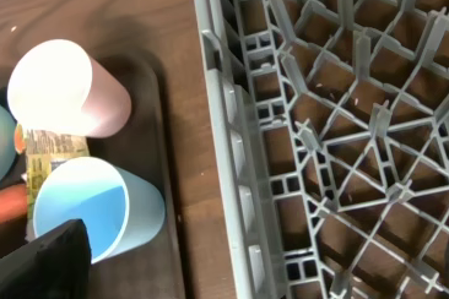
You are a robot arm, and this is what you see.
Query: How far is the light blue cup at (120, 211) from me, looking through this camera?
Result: I'd say 355 millimeters.
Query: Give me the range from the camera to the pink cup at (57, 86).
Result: About 354 millimeters.
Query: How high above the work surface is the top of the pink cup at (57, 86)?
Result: Its top is 86 millimeters up.
